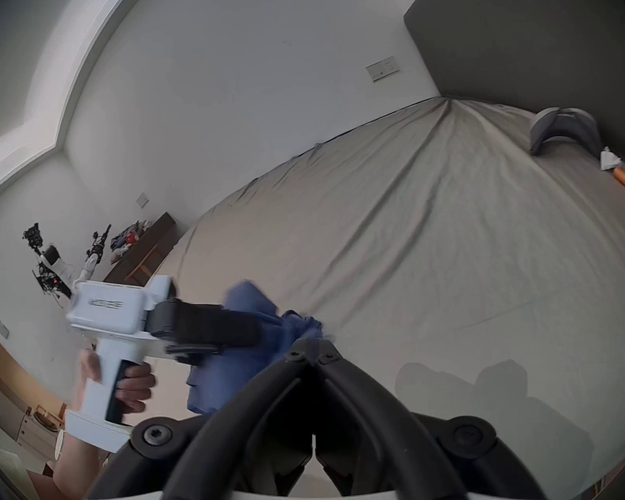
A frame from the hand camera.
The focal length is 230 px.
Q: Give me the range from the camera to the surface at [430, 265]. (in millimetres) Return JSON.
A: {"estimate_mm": 274}
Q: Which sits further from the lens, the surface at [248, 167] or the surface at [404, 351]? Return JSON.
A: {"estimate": "surface at [248, 167]"}
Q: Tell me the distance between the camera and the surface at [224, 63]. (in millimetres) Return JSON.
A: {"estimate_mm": 997}
